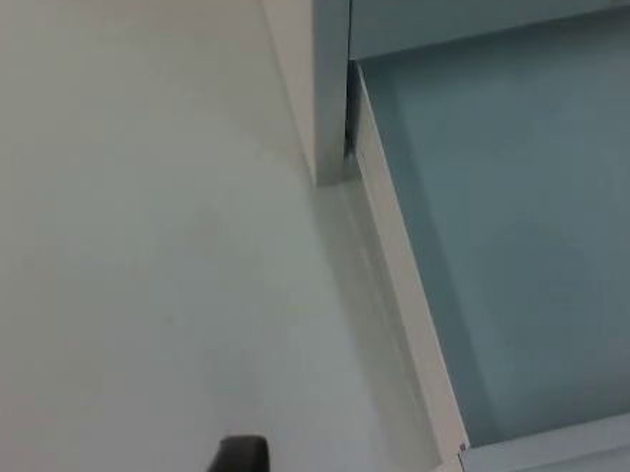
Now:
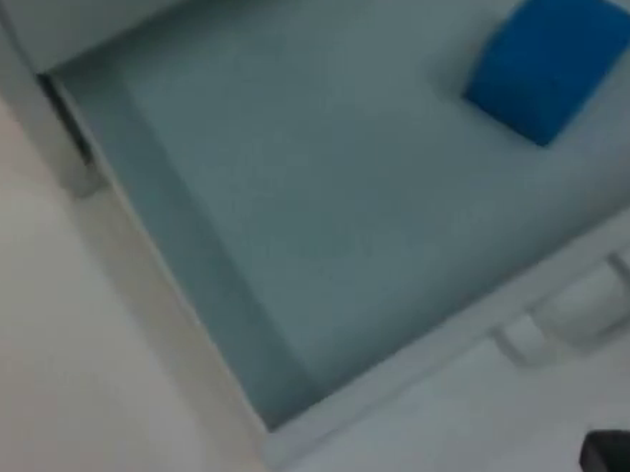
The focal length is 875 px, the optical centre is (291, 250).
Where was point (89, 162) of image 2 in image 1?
[349, 154]
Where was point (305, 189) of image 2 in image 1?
[535, 244]
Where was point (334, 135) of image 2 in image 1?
[575, 204]
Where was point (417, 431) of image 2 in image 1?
out of view
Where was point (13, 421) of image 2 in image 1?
[211, 358]
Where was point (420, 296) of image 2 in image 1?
[617, 378]
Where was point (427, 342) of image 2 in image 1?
out of view
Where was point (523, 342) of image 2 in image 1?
out of view
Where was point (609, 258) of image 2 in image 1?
out of view
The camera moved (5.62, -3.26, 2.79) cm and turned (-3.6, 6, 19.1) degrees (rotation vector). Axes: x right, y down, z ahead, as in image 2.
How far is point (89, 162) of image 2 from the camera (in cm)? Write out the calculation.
Match in image 1: (349, 154)
Lens distortion: small
Corrected for the turn = (349, 154) rotated by (3.6, -6, -19.1) degrees = (215, 100)
Parallax in x = 215 - 89 = 126 px
Pixels from centre = 215 - 291 = -76 px
Depth = (focal length · move right - pixels from centre · move ahead) / parallax = (875 · 5.62 - (-76) · 2.79) / 126 = (4917.5 - (-212.04)) / 126 = 5129.54 / 126 = 40.7 cm
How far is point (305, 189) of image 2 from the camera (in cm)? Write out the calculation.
Match in image 1: (535, 244)
Lens distortion: small
Corrected for the turn = (535, 244) rotated by (3.6, -6, -19.1) degrees = (417, 127)
Parallax in x = 417 - 305 = 112 px
Pixels from centre = 417 - 291 = 126 px
Depth = (focal length · move right - pixels from centre · move ahead) / parallax = (875 · 5.62 - 126 · 2.79) / 112 = (4917.5 - 351.54) / 112 = 4565.96 / 112 = 40.8 cm
